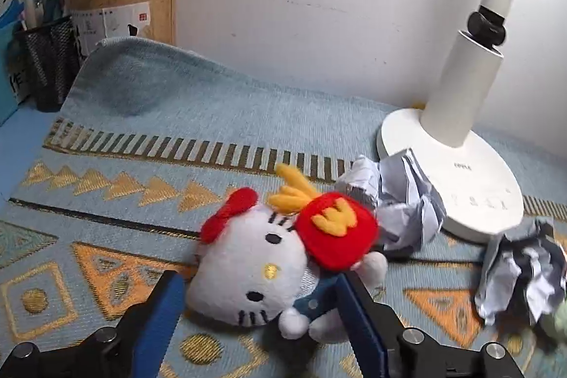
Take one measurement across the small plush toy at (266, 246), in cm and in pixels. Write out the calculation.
Physical span ≈ 8.3 cm
Edges: (201, 230), (384, 276)
Apparent span = √((384 - 201)² + (276 - 230)²) = 189 px
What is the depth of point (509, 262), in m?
0.132
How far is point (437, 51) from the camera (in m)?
0.237
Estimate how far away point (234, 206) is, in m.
0.135
